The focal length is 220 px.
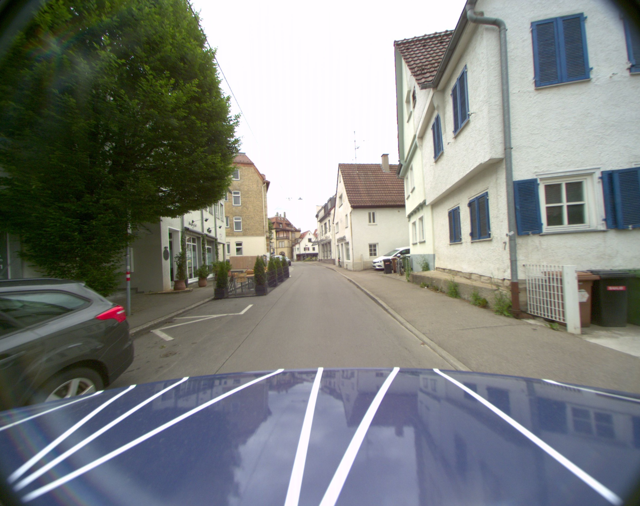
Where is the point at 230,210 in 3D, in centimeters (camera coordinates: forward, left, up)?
(2922, 1181, 588)

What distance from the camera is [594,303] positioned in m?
3.68

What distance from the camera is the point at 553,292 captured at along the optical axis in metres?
3.79

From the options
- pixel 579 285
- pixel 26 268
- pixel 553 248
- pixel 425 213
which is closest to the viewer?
pixel 579 285

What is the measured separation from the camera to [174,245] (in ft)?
36.4

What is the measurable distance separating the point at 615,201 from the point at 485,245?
6.56 feet

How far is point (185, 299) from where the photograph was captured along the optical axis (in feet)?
28.8

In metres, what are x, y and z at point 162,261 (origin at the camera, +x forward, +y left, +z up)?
(9.49, 6.72, -0.26)

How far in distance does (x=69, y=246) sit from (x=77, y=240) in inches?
8.8

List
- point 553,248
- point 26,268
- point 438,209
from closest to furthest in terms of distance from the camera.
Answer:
point 553,248, point 26,268, point 438,209

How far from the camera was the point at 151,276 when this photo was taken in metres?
9.32

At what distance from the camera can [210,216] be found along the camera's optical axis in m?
16.3

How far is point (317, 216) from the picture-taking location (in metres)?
41.5

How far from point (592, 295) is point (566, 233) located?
1.26m

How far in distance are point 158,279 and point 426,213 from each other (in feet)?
38.5

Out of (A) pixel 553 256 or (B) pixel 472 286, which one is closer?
(A) pixel 553 256

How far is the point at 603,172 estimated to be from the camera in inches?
160

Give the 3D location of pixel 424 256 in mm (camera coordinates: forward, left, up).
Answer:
(10405, -4780, -41)

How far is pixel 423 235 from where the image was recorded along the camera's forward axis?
11.2m

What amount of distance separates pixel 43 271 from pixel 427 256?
39.7 ft

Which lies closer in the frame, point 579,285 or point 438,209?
point 579,285

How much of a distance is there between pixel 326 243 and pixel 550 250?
31.4 metres

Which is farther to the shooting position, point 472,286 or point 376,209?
point 376,209
